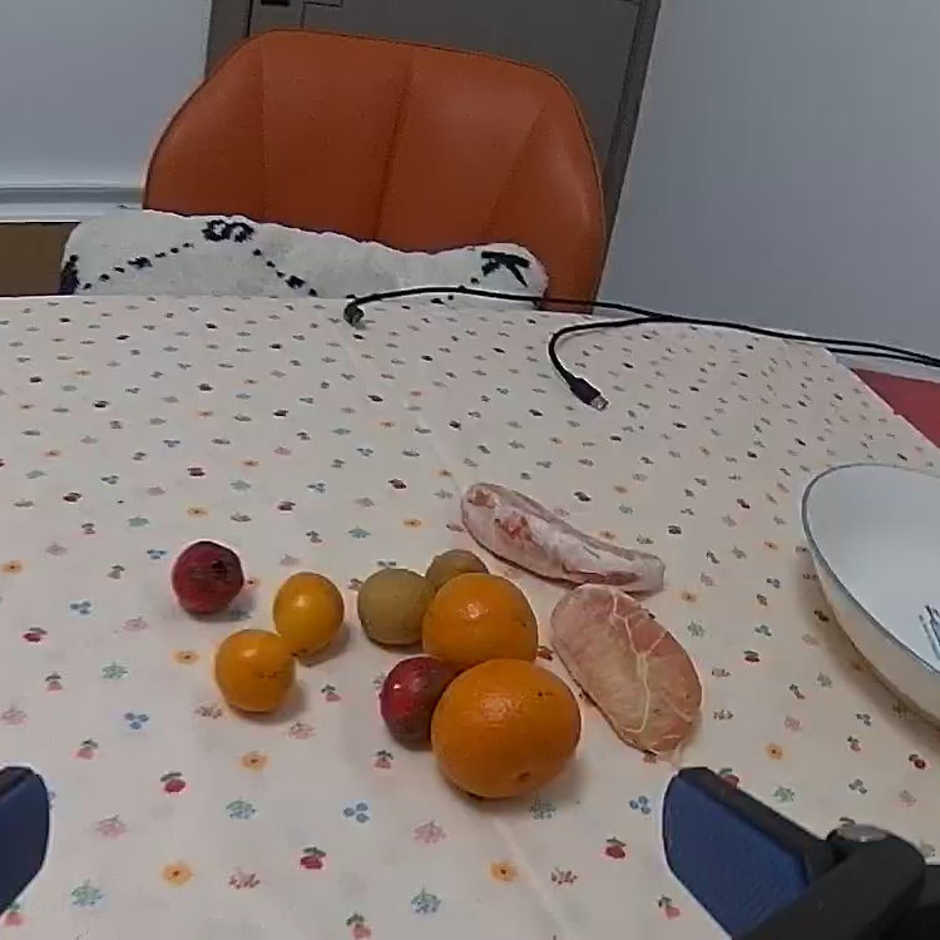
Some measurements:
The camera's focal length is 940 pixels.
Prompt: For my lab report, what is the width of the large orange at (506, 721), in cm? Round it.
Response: Approx. 4 cm.

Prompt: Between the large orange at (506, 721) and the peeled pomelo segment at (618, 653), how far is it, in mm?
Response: Approx. 78 mm.

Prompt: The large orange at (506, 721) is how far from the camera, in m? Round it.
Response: Approx. 0.25 m.

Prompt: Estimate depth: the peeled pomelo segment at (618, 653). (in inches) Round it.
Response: Approx. 12 in.

